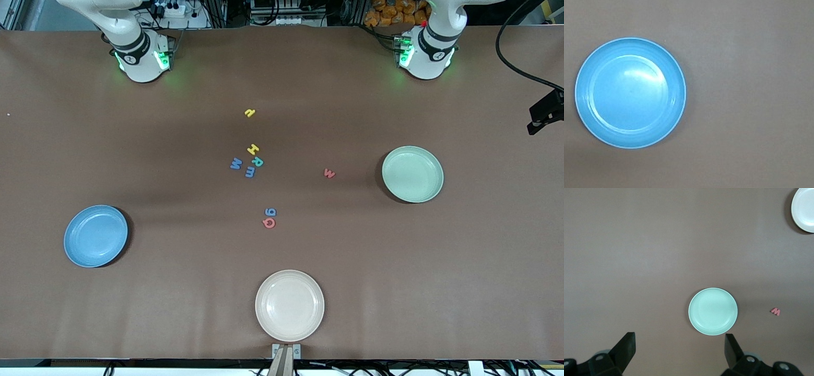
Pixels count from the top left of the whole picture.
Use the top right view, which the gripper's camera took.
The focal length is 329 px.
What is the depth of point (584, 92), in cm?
59.1
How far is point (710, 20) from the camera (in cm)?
60.9
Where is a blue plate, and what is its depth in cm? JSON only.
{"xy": [629, 93], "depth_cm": 60.2}
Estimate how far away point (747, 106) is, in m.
0.608
